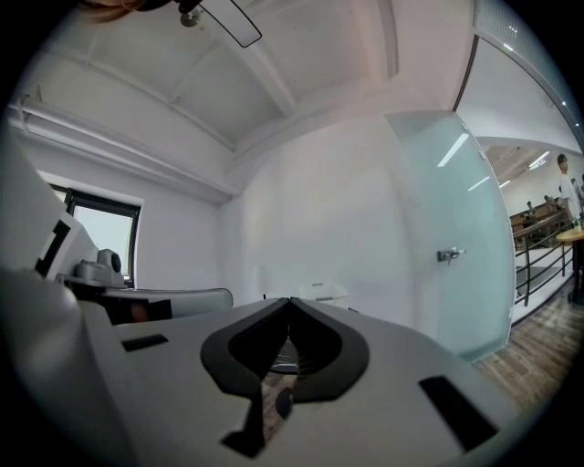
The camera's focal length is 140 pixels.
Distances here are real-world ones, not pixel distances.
How far off is the spot at x=317, y=237 from the spot at x=307, y=115? Reply in plain English.

That's roughly 176 cm.

I want to know how far the spot at x=307, y=115 is from the camera. Reply in plain English.

Looks like 161 cm.

How far is the spot at x=297, y=256 away from the spot at x=211, y=118? Reply in plain English.

It comes to 257 cm.

Depth estimate for the spot at x=377, y=122, please. Reply in plain English.

Somewhere near 106 cm.

Can you estimate how far the spot at x=188, y=152 is from the spot at x=377, y=122? Reply in plain English.

Just about 241 cm.

Estimate how far from the lens the spot at x=211, y=118 is. Reply in plain English.

Maybe 169 cm.

